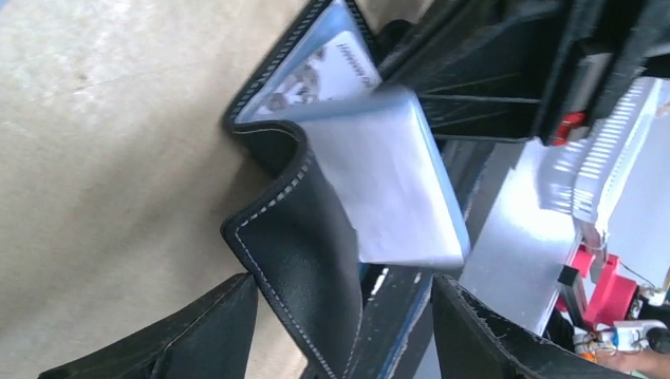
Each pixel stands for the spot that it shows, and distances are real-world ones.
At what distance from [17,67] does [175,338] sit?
0.08 meters

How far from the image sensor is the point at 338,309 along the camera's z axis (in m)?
0.17

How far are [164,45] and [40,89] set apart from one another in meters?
0.04

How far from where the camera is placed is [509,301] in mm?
514

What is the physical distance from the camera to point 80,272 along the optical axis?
0.14 meters

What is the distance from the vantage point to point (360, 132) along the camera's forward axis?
163 millimetres

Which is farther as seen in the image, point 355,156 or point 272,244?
point 355,156

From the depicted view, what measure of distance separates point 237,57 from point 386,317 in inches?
7.80

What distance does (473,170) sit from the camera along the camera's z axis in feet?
1.09

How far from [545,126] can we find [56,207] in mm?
174

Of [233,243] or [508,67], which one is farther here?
[508,67]

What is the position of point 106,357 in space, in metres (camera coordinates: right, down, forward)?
(-0.040, 0.029, 0.081)

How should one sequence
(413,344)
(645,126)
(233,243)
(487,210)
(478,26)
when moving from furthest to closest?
(645,126) → (487,210) → (413,344) → (478,26) → (233,243)

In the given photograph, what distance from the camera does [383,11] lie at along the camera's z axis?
21.7 cm

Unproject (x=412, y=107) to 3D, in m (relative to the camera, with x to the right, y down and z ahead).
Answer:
(0.027, -0.028, 0.158)

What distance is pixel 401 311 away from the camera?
1.012 feet

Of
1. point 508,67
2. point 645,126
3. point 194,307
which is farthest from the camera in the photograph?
point 645,126

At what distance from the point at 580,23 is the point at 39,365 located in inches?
7.94

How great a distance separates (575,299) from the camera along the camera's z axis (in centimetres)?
75.7

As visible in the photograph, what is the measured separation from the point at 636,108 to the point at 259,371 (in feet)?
2.12

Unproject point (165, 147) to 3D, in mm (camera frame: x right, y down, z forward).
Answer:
(-55, -14, 153)

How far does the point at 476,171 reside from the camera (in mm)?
334
